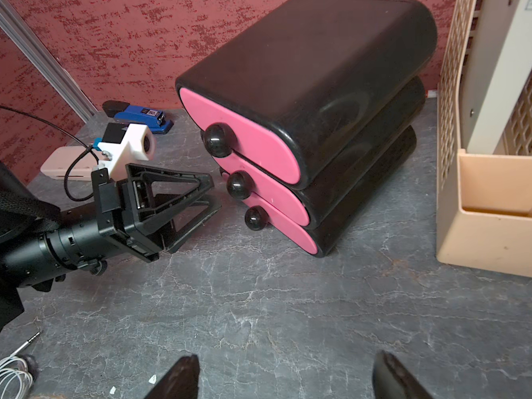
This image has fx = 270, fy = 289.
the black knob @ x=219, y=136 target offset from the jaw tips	Left 2.3 inches, up 1.6 inches and forward 7.2 inches.
